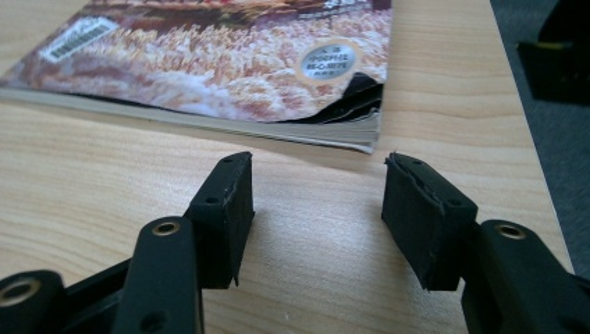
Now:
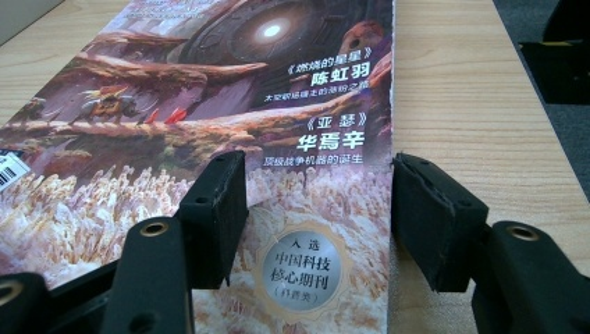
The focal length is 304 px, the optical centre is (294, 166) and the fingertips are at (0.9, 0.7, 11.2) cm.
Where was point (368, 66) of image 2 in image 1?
out of view
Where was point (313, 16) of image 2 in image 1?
out of view
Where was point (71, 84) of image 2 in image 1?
out of view
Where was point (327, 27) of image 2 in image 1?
out of view
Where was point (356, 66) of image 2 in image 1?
out of view
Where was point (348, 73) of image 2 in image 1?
out of view
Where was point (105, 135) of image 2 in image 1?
[173, 9]
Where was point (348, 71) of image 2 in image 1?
out of view
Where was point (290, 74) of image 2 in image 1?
out of view
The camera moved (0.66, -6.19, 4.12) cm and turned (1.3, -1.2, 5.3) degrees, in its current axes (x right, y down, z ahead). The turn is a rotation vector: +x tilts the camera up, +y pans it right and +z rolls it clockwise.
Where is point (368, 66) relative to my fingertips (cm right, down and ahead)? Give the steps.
In image 1: out of view, so can't triangulate
Depth ≈ 10.9 cm
Right of the camera = (x - centre x) × depth / focal length = (368 - 294) × 10.9 / 304 = 2.7 cm
Down from the camera = (y - centre y) × depth / focal length = (66 - 166) × 10.9 / 304 = -3.6 cm
From the fingertips = (right, down, depth) - fingertips = (2.7, -3.6, 10.9) - (0.9, 0.7, 11.2) = (1.8, -4.3, -0.3) cm
If I closed now, would that point be between the fingertips? no
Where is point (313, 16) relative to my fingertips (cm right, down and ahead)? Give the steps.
In image 1: out of view, so can't triangulate
Depth ≈ 15.7 cm
Right of the camera ≈ 1.0 cm
Down from the camera ≈ -7.9 cm
From the fingertips = (right, down, depth) - fingertips = (1.0, -7.9, 15.7) - (0.9, 0.7, 11.2) = (0.1, -8.6, 4.5) cm
If I closed now, would that point be between the fingertips? no
